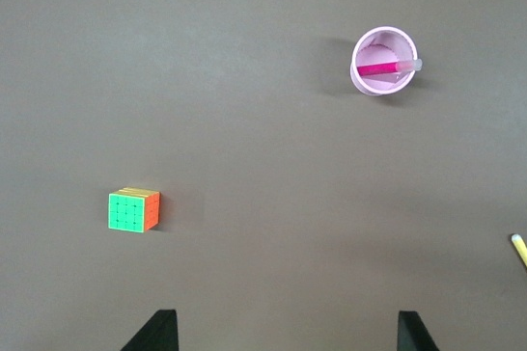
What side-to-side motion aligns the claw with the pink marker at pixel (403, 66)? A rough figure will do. Right 0.14 m.
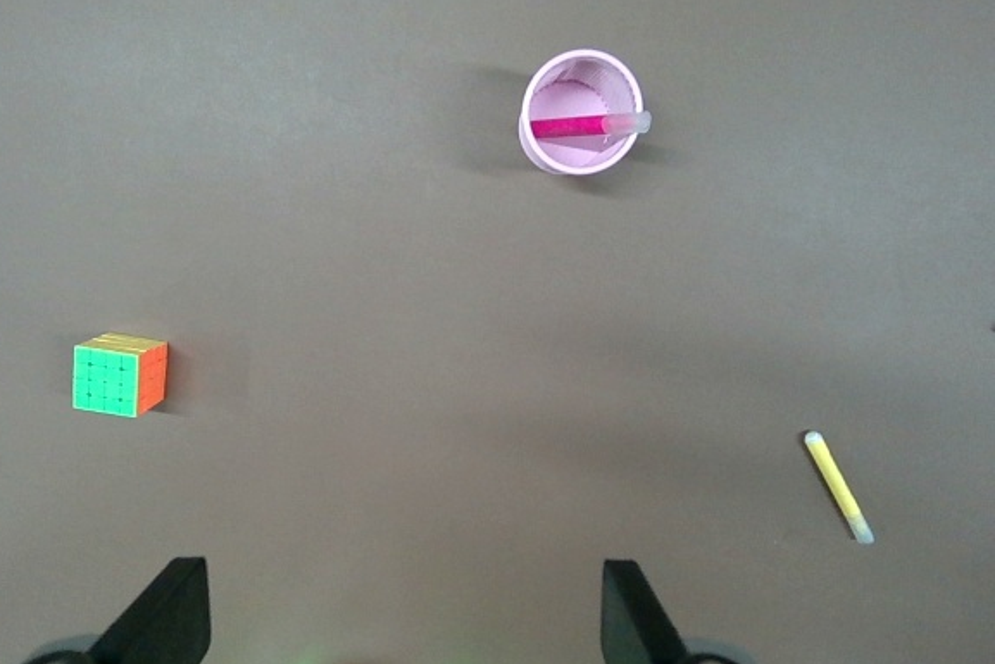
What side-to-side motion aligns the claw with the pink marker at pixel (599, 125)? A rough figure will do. Right 0.13 m.
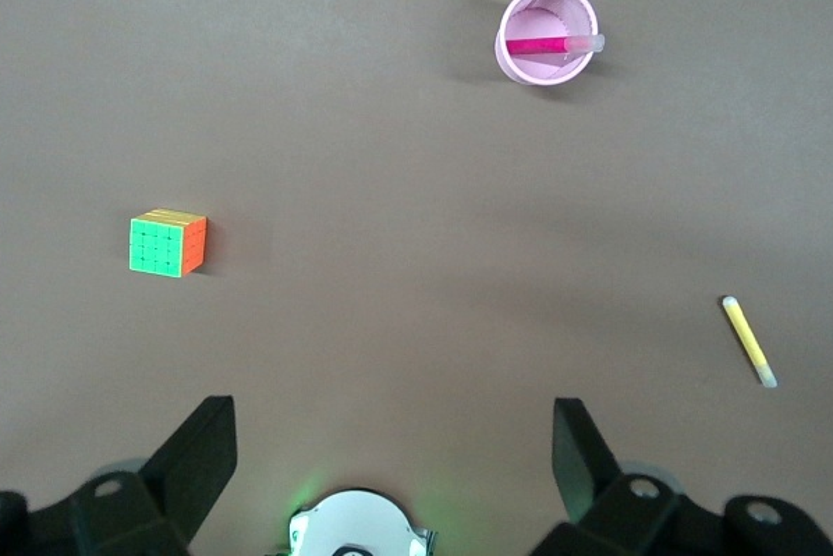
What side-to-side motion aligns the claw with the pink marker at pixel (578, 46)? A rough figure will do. Right 0.15 m.
